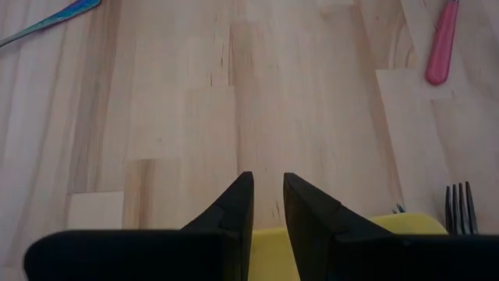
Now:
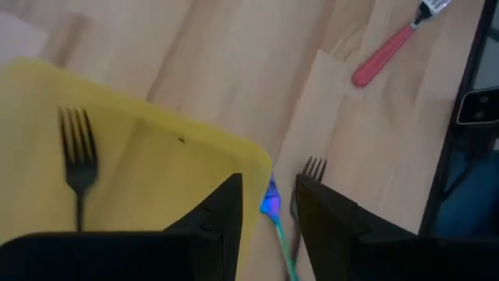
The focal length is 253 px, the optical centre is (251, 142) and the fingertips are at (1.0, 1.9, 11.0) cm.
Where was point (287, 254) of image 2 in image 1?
out of view
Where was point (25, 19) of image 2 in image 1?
[98, 189]
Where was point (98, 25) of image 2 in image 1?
[164, 160]
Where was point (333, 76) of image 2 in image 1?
[406, 87]
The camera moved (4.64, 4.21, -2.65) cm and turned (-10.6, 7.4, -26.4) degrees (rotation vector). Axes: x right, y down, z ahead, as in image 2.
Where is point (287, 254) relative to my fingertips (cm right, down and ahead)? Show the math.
In image 1: out of view, so can't triangulate
Depth ≈ 25.9 cm
Right of the camera = (x - centre x) · depth / focal length = (287 - 251) · 25.9 / 253 = 3.7 cm
Down from the camera = (y - centre y) · depth / focal length = (254 - 142) · 25.9 / 253 = 11.5 cm
From the fingertips = (right, down, depth) - fingertips = (3.7, 11.5, 25.9) - (1.0, 1.9, 11.0) = (2.7, 9.6, 14.9) cm
Between the fingers? no
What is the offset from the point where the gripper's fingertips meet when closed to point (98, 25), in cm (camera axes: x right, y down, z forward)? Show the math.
In image 1: (164, 160)
Lens distortion: small
Without the rotation = (164, 160) rotated by (10.6, -7.4, 26.4) degrees = (137, 63)
Shift in x = 137 - 98 = 39 px
Pixels from centre = 137 - 251 = -114 px
Depth = (focal length · move right - pixels from centre · move ahead) / shift = (253 · 4.64 - (-114) · (-2.65)) / 39 = (1173.92 - 302.1) / 39 = 871.82 / 39 = 22.4 cm
Right of the camera ≈ -13.7 cm
Down from the camera ≈ -10.5 cm
From the fingertips = (right, down, depth) - fingertips = (-13.7, -10.5, 22.4) - (1.0, 1.9, 11.0) = (-14.7, -12.4, 11.4) cm
Between the fingers? no
